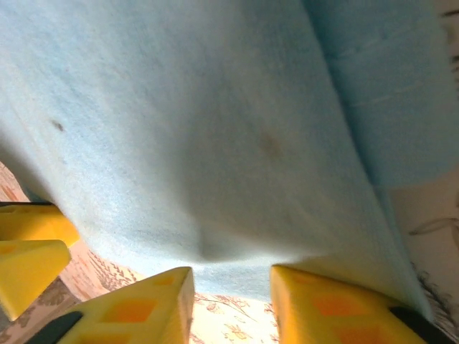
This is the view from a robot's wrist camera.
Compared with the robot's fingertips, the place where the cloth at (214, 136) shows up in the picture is higher.
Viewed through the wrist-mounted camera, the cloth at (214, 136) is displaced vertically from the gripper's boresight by 48 millimetres up.
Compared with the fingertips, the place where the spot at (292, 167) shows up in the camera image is higher.
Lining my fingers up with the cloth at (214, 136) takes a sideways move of 6 millimetres left.
